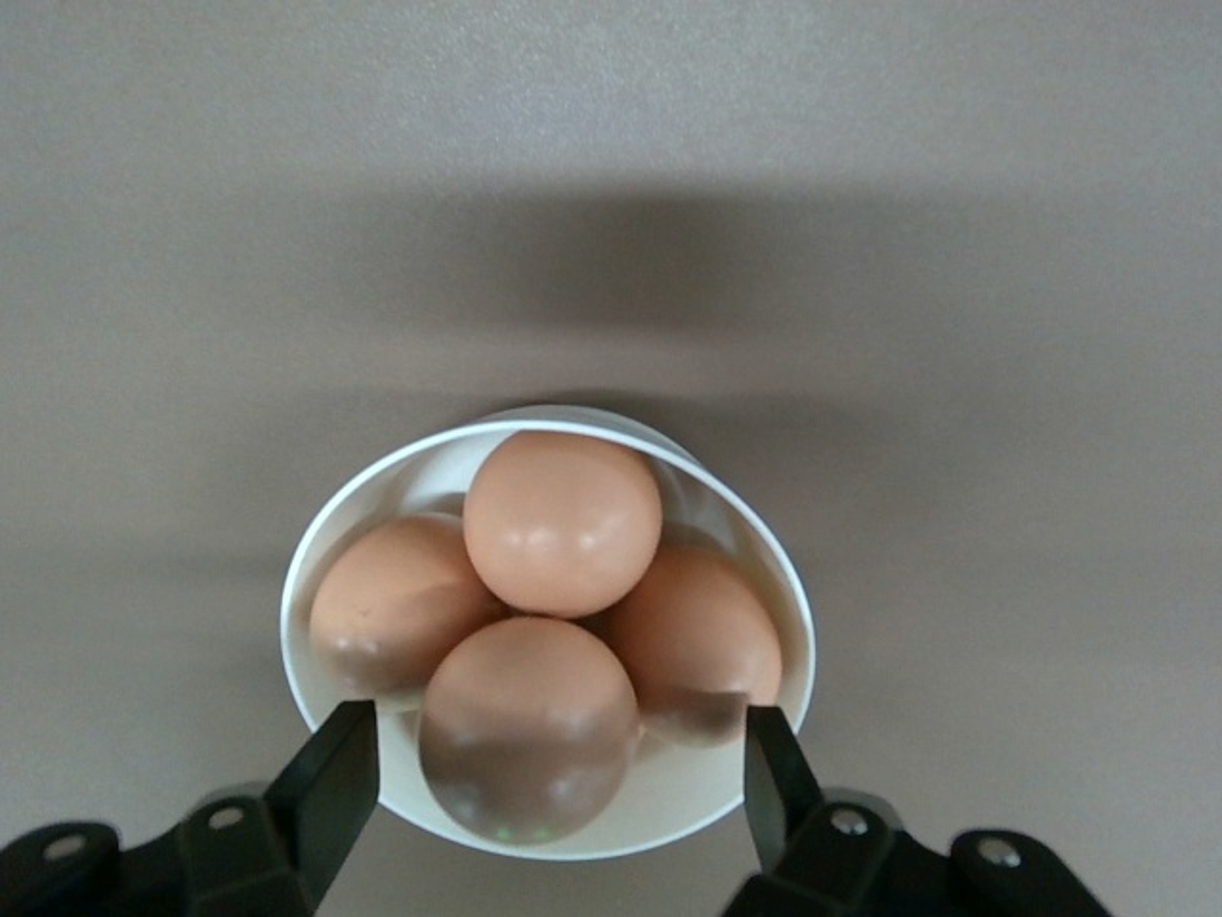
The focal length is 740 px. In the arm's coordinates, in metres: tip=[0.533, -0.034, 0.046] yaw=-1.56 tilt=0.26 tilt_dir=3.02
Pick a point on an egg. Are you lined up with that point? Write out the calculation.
Egg: pixel (562, 511)
Where the gripper would land: (567, 730)
Error right in the image ~ 0.002 m
Error up in the image ~ 0.054 m
Image right, in the arm's axes = (cos(yaw), sin(yaw)) = (cos(-1.56), sin(-1.56)) = (0.011, -1.000)
Image up, in the arm's axes = (-sin(yaw), cos(yaw)) = (1.000, 0.011)
Move = error right * image right + error up * image up = 0.002 * (0.011, -1.000) + 0.054 * (1.000, 0.011) = (0.054, -0.001) m
New position = tip + move = (0.533, -0.034) + (0.054, -0.001) = (0.587, -0.035) m
Distance to move = sqrt(0.054**2 + (-0.001)**2) = 0.054 m
Lined up (within 0.02 m)? 0.054 >= 0.02, so no
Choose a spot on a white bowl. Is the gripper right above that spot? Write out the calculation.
White bowl: pixel (676, 791)
Where the gripper would land: (567, 730)
Error right in the image ~ 0.026 m
Error up in the image ~ -0.031 m
Image right, in the arm's axes = (cos(yaw), sin(yaw)) = (cos(-1.56), sin(-1.56)) = (0.011, -1.000)
Image up, in the arm's axes = (-sin(yaw), cos(yaw)) = (1.000, 0.011)
Move = error right * image right + error up * image up = 0.026 * (0.011, -1.000) + (-0.031) * (1.000, 0.011) = (-0.031, -0.026) m
New position = tip + move = (0.533, -0.034) + (-0.031, -0.026) = (0.502, -0.060) m
Distance to move = sqrt((-0.031)**2 + (-0.026)**2) = 0.040 m
Lined up (within 0.02 m)? 0.040 >= 0.02, so no
